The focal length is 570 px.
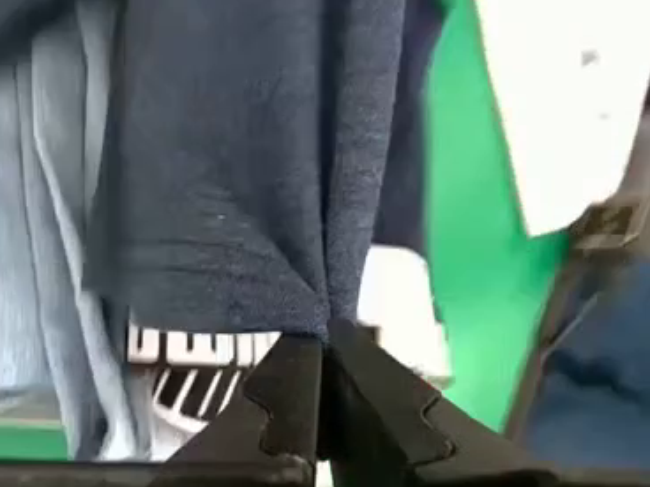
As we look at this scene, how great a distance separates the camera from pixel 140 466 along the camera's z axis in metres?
0.03

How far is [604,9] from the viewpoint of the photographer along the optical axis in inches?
21.82

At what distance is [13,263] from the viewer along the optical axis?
0.19 meters

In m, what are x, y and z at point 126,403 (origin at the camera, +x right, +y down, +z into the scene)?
(-0.071, 0.057, 0.195)

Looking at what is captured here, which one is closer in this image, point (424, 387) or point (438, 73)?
point (424, 387)

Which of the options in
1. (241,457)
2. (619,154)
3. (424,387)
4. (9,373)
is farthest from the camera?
(619,154)

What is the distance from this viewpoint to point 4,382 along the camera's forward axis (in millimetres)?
188

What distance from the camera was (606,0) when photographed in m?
0.56

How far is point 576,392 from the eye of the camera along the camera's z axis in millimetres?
703

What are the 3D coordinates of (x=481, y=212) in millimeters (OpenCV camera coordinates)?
(109, -22, 425)

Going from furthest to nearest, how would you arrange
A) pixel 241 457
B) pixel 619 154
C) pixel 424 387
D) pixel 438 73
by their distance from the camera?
pixel 619 154 > pixel 438 73 > pixel 424 387 > pixel 241 457

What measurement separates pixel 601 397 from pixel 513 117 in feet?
1.39

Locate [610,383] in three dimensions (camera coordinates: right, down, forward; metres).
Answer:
(0.334, 0.167, 0.724)

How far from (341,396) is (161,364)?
13.5 centimetres

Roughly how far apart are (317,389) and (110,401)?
14.2 cm

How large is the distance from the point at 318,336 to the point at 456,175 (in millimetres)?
334

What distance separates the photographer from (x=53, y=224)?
0.639 ft

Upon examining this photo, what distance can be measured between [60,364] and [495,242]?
1.065 ft

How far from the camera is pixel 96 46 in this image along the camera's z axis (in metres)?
0.20

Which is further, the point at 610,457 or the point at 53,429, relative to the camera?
the point at 610,457

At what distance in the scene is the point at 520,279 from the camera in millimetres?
447

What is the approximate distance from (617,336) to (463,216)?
405 millimetres

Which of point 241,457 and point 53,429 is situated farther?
point 53,429
